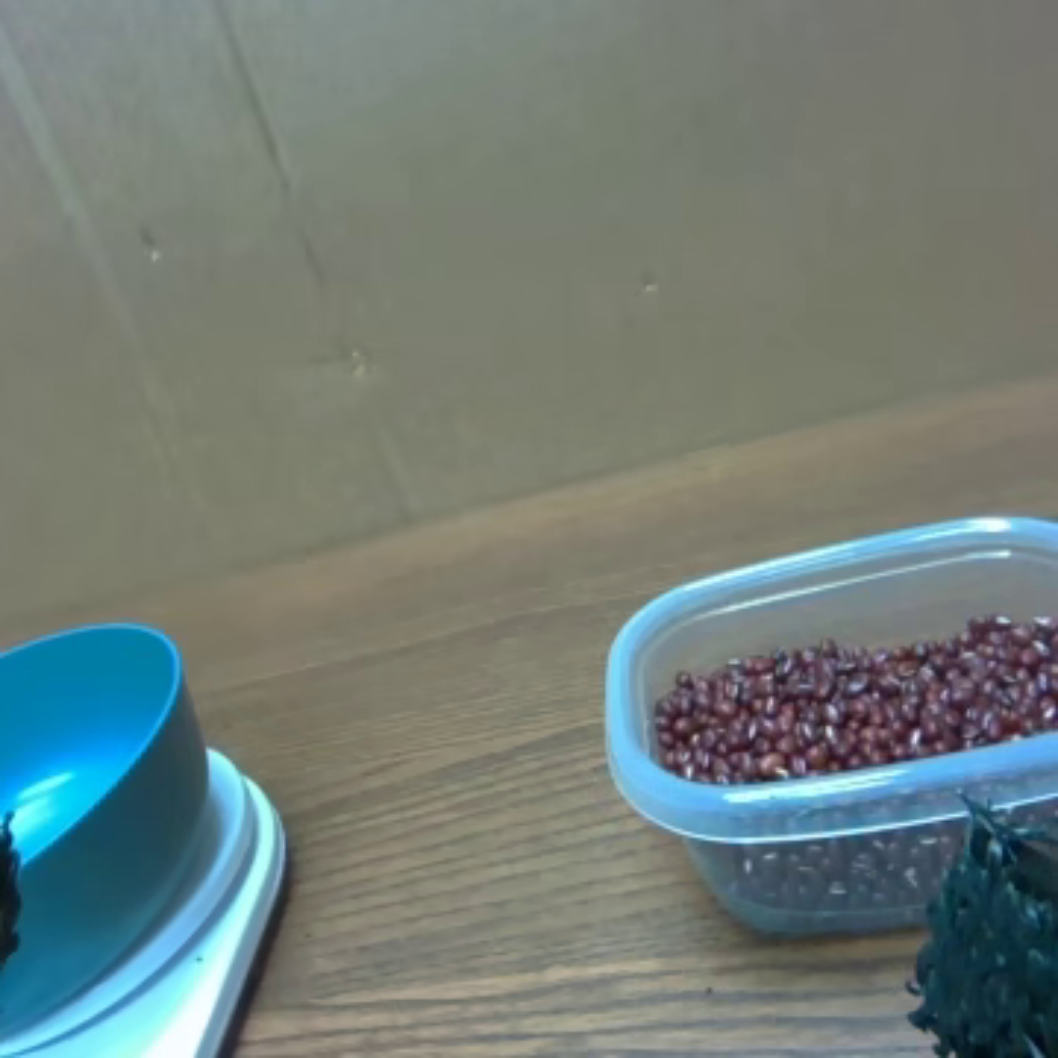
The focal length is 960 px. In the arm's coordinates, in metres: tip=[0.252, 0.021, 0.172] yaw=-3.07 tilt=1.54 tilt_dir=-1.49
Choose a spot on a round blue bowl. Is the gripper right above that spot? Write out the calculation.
Round blue bowl: pixel (54, 745)
Going straight down, the gripper lands: below the picture
Offset right in the picture: about -0.236 m
Offset up in the picture: about 0.250 m
Picture right, in the arm's axes = (cos(yaw), sin(yaw)) = (cos(-3.07), sin(-3.07)) = (-0.997, -0.072)
Picture up, in the arm's axes = (-sin(yaw), cos(yaw)) = (0.072, -0.997)
Move = offset right * picture right + offset up * picture up = -0.236 * (-0.997, -0.072) + 0.250 * (0.072, -0.997) = (0.253, -0.232) m
Goal = tip + move = (0.252, 0.021) + (0.253, -0.232) = (0.505, -0.211) m
Length of the move = sqrt(0.253^2 + (-0.232)^2) = 0.343 m
Lined up (within 0.02 m)? 0.343 >= 0.02, so no
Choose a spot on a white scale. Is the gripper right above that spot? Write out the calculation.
White scale: pixel (157, 1009)
Going straight down, the gripper lands: below the picture
Offset right in the picture: about -0.167 m
Offset up in the picture: about 0.137 m
Picture right, in the arm's axes = (cos(yaw), sin(yaw)) = (cos(-3.07), sin(-3.07)) = (-0.997, -0.072)
Picture up, in the arm's axes = (-sin(yaw), cos(yaw)) = (0.072, -0.997)
Move = offset right * picture right + offset up * picture up = -0.167 * (-0.997, -0.072) + 0.137 * (0.072, -0.997) = (0.176, -0.125) m
Goal = tip + move = (0.252, 0.021) + (0.176, -0.125) = (0.428, -0.104) m
Length of the move = sqrt(0.176^2 + (-0.125)^2) = 0.216 m
Lined up (within 0.02 m)? 0.216 >= 0.02, so no
